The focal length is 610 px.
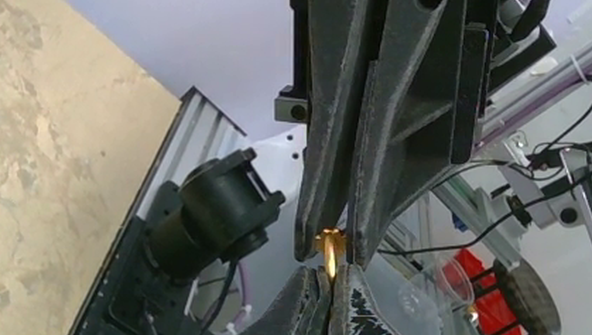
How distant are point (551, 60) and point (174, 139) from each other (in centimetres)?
48.3

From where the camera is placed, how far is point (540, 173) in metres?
0.83

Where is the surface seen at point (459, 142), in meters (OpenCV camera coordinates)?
(0.058, -0.009, 0.210)

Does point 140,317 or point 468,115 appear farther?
point 140,317

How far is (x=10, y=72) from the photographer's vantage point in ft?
2.06

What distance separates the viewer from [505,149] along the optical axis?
0.82 meters

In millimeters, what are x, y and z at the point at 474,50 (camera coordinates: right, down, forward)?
(60, -39, 198)

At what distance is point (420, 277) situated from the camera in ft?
3.45

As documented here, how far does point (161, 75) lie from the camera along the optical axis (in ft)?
2.75

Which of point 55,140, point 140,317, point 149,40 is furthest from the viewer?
point 149,40

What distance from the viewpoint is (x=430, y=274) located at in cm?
109.4

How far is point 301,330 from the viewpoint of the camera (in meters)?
0.10

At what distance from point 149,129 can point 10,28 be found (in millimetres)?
175

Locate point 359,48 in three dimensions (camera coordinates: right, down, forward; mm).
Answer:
(19, -34, 174)

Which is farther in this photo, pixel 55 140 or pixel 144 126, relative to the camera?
pixel 144 126

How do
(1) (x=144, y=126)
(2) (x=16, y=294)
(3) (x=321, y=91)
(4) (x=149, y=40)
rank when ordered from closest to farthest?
(3) (x=321, y=91)
(2) (x=16, y=294)
(1) (x=144, y=126)
(4) (x=149, y=40)

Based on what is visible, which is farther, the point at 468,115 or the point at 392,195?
the point at 468,115

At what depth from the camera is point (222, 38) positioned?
802 millimetres

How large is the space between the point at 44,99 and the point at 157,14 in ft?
0.69

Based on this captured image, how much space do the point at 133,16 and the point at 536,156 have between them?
0.57 m

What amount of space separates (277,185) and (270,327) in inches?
17.81

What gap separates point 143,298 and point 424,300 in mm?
577

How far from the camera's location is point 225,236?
0.54m
